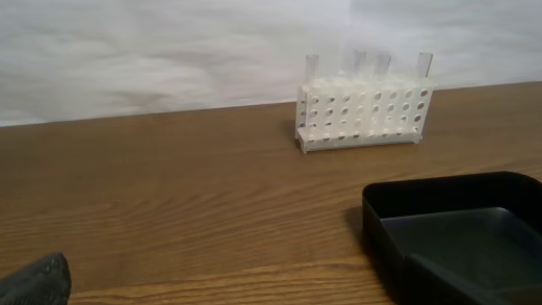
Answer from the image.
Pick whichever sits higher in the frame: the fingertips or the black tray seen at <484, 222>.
the black tray seen at <484, 222>

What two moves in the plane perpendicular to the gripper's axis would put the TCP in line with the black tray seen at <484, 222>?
right 9.8 in; down 5.8 in

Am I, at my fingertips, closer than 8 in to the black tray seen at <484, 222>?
no

